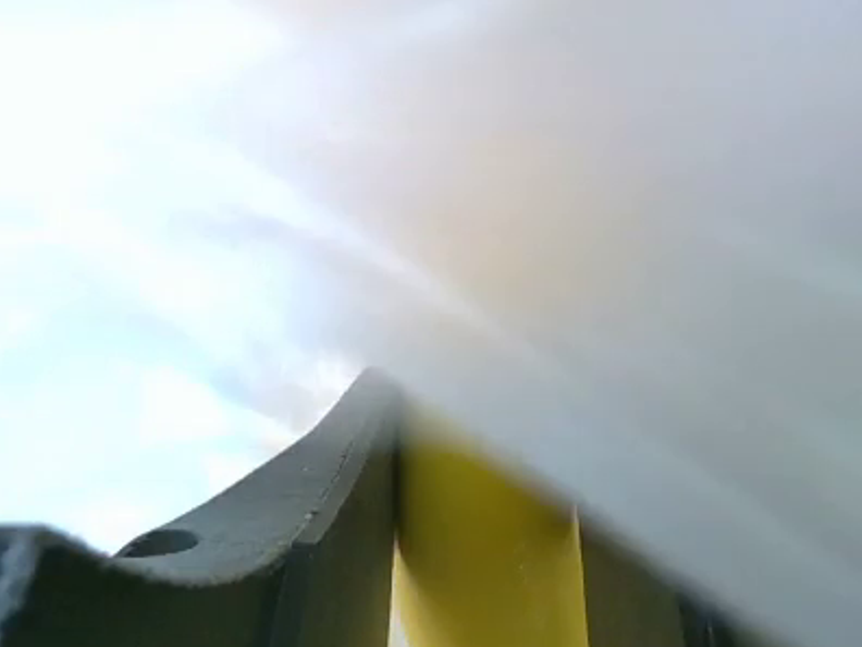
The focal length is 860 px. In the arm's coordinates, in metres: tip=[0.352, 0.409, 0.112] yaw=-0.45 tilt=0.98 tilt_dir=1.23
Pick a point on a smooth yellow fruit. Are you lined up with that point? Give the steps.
Smooth yellow fruit: pixel (488, 628)
Spot straight below the gripper: (547, 373)
Gap right in the image ≈ 0.004 m
Gap up in the image ≈ -0.034 m
Image right, in the arm's axes = (cos(yaw), sin(yaw)) = (cos(-0.45), sin(-0.45)) = (0.900, -0.435)
Image up, in the arm's axes = (-sin(yaw), cos(yaw)) = (0.435, 0.900)
Move = gap right · image right + gap up · image up = 0.004 · (0.900, -0.435) + (-0.034) · (0.435, 0.900) = (-0.011, -0.032) m
Target = tip + move = (0.352, 0.409) + (-0.011, -0.032) = (0.341, 0.377) m
Distance to move = √((-0.011)² + (-0.032)²) = 0.034 m
Lined up (within 0.02 m)? 0.034 ≥ 0.02, so no
